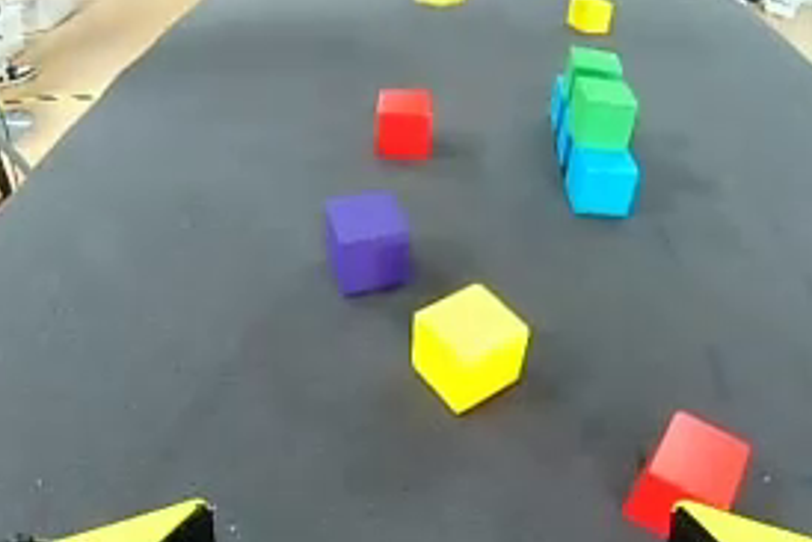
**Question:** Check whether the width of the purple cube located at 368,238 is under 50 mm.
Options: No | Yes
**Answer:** Yes

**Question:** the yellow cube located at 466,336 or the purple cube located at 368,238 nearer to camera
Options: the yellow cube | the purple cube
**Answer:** the yellow cube

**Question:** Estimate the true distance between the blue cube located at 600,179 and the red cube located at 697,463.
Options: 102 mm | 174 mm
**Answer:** 174 mm

